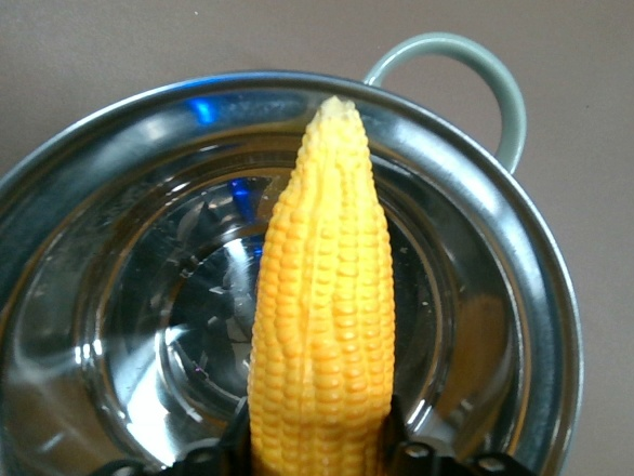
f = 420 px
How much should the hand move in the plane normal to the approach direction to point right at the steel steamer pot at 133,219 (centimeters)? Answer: 8.4 centimeters to the left, then 7.6 centimeters up
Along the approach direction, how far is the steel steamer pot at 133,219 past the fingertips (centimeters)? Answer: 3.1 centimeters
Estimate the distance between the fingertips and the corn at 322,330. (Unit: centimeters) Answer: 5.5 centimeters
